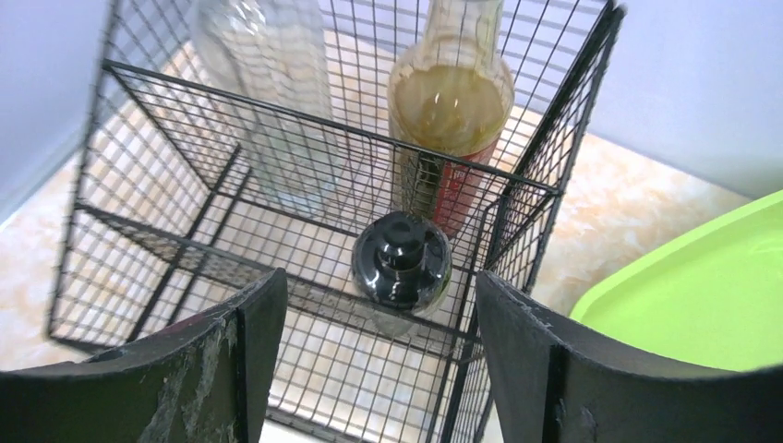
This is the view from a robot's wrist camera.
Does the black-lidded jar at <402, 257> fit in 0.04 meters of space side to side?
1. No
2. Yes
1. No
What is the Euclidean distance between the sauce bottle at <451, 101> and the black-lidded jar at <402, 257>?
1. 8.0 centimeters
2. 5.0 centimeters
1. 8.0 centimeters
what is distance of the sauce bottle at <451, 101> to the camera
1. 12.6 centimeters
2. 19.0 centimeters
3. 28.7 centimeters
2. 19.0 centimeters
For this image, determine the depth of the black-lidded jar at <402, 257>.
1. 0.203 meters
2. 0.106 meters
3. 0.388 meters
1. 0.203 meters
